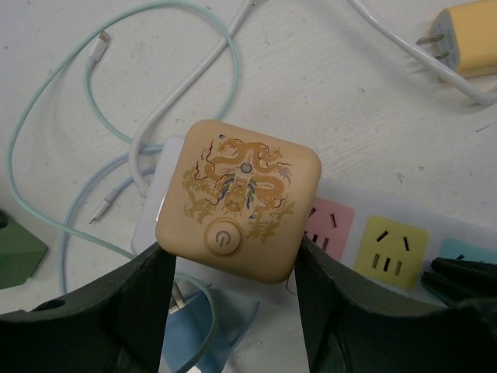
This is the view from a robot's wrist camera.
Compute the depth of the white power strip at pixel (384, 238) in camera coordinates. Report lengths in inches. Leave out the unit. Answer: 6.5
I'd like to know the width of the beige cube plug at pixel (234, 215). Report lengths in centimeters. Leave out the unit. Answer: 5.2
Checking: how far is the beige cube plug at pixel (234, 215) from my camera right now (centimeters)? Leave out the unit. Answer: 11.0
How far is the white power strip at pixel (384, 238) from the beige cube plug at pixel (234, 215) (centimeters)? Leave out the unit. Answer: 9.9
